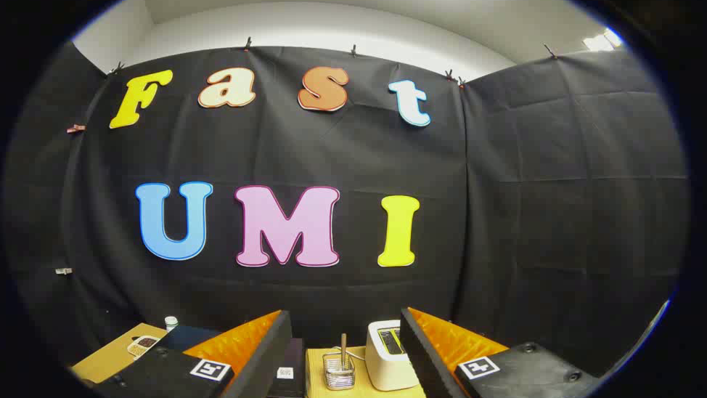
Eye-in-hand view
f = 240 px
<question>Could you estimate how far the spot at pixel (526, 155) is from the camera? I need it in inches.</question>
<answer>32.8</answer>
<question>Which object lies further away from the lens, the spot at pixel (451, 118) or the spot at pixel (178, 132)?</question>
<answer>spot at pixel (451, 118)</answer>
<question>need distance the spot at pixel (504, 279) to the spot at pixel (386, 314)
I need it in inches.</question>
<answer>21.1</answer>
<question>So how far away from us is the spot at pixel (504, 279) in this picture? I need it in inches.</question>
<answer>32.2</answer>
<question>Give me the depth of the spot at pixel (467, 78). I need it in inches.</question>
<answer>50.4</answer>
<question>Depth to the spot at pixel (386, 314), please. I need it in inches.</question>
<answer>32.9</answer>
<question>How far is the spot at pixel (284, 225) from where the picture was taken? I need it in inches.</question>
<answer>31.0</answer>
